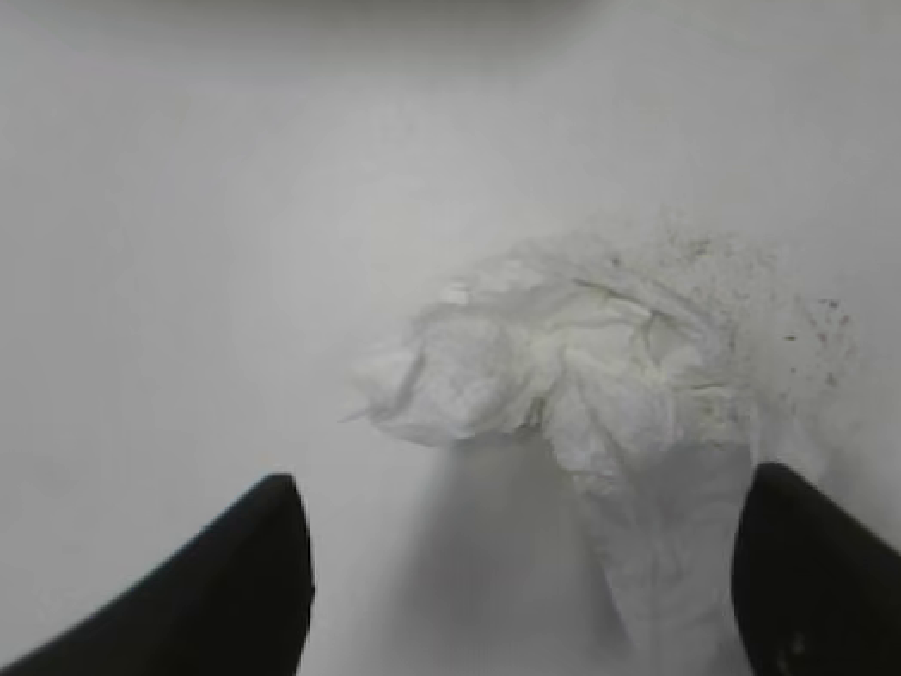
> How does the arm need to move the fingertips, in the gripper frame, to reach the wad at column 582, row 363? Round it.
Right by 0.01 m / up by 0.00 m / forward by 0.05 m
